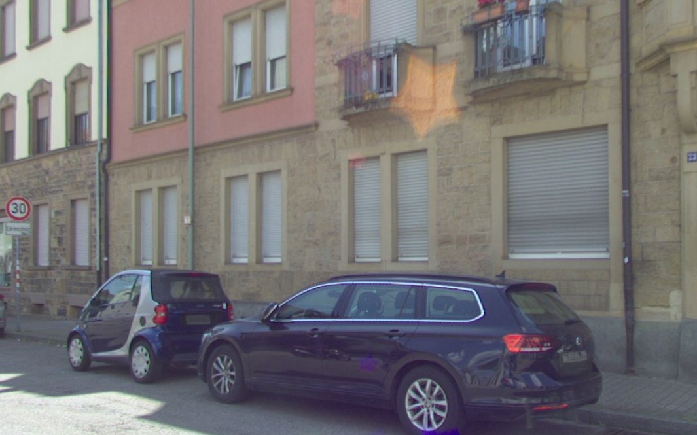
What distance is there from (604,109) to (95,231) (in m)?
13.3

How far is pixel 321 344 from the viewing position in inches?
250

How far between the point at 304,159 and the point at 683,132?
22.0 feet

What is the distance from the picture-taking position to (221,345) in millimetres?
7643

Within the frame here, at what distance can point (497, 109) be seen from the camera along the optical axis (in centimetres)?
1008

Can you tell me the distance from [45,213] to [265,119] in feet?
32.3

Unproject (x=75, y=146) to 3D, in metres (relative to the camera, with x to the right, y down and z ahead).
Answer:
(-7.75, -1.95, 18.76)

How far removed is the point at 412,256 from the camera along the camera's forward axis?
1112 cm

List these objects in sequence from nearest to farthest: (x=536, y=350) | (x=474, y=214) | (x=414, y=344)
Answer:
(x=536, y=350) < (x=414, y=344) < (x=474, y=214)

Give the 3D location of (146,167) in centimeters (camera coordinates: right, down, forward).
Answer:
(-491, -119, 1607)

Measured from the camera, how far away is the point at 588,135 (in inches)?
368

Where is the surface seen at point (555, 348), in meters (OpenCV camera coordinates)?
(1.69, 1.04, 5.25)

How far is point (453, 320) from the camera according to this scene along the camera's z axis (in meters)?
5.57

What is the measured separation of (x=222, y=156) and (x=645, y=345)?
9265 mm

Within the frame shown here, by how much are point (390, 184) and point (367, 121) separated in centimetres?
117

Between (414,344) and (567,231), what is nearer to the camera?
(414,344)

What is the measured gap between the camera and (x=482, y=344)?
5.35m

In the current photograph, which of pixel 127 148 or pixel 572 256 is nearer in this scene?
pixel 572 256

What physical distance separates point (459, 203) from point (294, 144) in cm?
398

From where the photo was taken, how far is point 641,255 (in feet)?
28.1

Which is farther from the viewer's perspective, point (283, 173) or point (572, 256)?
point (283, 173)

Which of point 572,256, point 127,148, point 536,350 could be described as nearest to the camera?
point 536,350

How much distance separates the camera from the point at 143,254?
53.5 ft
